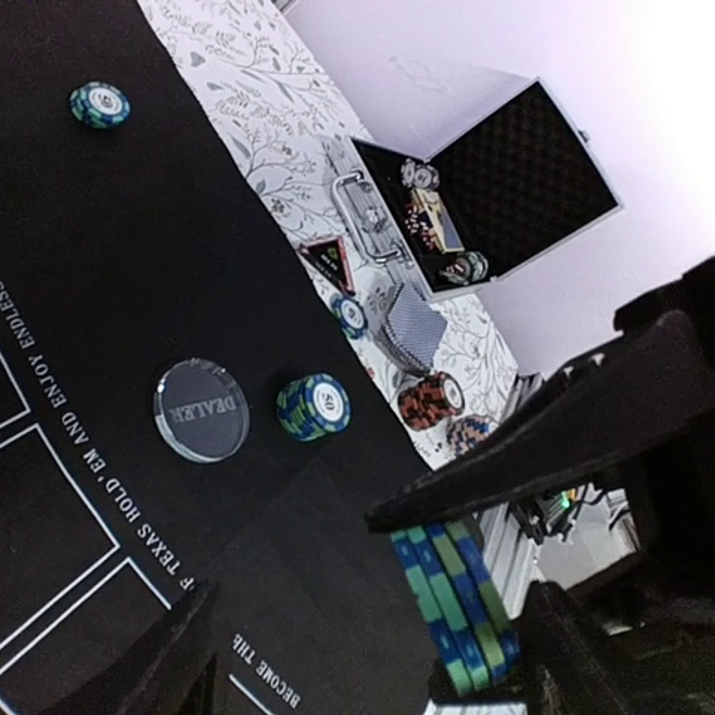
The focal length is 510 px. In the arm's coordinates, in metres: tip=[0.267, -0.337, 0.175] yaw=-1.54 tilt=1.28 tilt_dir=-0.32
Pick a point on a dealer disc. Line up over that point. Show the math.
Dealer disc: at (201, 408)
Spot straight below the gripper: (374, 608)
Gap right in the image ≈ 0.030 m, ignoring height (the point only appears left of the landing spot because of the viewpoint)
Gap up in the image ≈ 0.129 m
Image right, in the arm's axes = (cos(yaw), sin(yaw)) = (cos(-1.54), sin(-1.54)) = (0.031, -1.000)
Image up, in the arm's axes = (-sin(yaw), cos(yaw)) = (1.000, 0.031)
Move = gap right · image right + gap up · image up = 0.030 · (0.031, -1.000) + 0.129 · (1.000, 0.031) = (0.130, -0.026) m
Target = tip + move = (0.267, -0.337) + (0.130, -0.026) = (0.397, -0.363) m
Distance to move = √(0.130² + (-0.026)²) = 0.133 m
Lined up before the move (within 0.02 m)? 0.133 ≥ 0.02, so no
